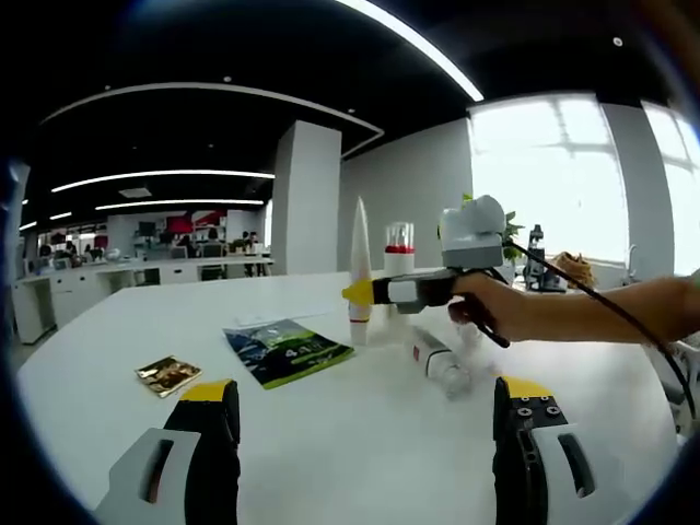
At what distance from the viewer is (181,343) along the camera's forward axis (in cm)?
23.1

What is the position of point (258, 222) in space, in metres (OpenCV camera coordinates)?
(-2.225, -1.157, 4.625)

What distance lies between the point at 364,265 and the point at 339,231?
3.858 meters

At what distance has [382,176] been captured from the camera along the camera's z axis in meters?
3.255

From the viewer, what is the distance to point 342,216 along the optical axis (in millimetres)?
3990

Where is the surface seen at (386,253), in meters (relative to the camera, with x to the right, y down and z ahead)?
(0.042, -0.036, 0.374)

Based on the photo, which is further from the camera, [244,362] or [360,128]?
[360,128]

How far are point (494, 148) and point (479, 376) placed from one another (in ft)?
8.661

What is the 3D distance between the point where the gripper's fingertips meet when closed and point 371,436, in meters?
0.063

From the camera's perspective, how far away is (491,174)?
6.602 ft

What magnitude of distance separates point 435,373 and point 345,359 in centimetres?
10.5

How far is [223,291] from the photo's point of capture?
568 millimetres

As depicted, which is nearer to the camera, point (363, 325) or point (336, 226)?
point (363, 325)

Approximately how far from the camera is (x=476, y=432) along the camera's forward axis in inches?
4.98

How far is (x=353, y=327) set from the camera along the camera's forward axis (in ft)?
0.966

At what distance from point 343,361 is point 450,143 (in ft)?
9.578

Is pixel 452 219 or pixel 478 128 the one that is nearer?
pixel 452 219

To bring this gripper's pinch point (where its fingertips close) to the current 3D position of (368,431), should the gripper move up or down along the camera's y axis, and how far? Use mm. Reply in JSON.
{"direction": "down", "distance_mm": 61}

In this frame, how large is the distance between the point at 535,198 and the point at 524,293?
2.267 metres

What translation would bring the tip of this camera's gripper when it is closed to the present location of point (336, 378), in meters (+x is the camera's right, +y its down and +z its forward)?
(-0.021, 0.051, 0.087)

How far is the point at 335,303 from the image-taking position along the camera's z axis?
20.14 inches

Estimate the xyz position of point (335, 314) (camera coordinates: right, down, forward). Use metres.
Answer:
(-0.048, 0.073, 0.430)

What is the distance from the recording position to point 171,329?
266mm

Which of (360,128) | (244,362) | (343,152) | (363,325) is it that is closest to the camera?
(244,362)

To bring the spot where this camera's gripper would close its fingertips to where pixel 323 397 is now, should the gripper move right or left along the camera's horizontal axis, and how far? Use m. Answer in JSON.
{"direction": "left", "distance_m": 0.030}

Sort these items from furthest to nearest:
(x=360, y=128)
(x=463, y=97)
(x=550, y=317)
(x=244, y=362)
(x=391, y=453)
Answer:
(x=360, y=128)
(x=463, y=97)
(x=244, y=362)
(x=550, y=317)
(x=391, y=453)

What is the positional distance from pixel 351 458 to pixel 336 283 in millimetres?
680
